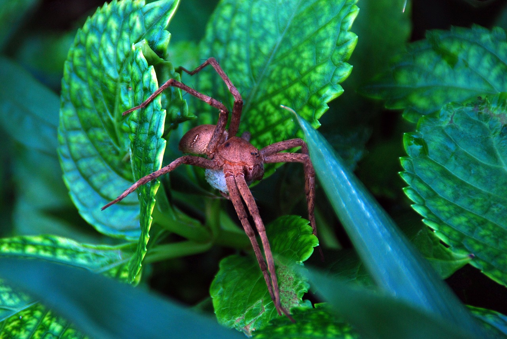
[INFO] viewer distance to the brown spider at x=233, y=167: 15.1 cm
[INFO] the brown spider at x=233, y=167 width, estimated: 5.5 cm
